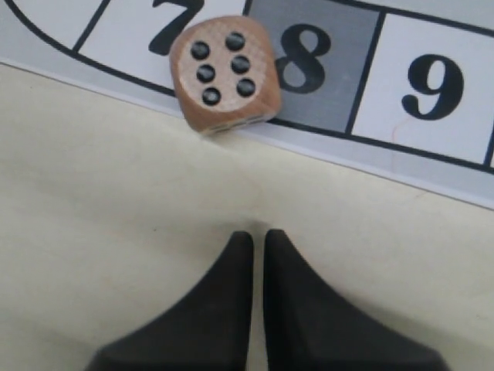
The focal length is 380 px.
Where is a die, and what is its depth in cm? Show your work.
Location: (225, 73)
Opposite edges: (173, 86), (274, 60)
Apparent size = sqrt((274 - 173)^2 + (86 - 60)^2) = 104 px
Physical size ≈ 3.0 cm
Depth = focal length * physical size / apparent size = 380 * 3.0 / 104 = 11.0 cm
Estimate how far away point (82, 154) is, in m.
0.136
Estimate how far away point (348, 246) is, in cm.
13.0
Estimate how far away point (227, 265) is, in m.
0.092
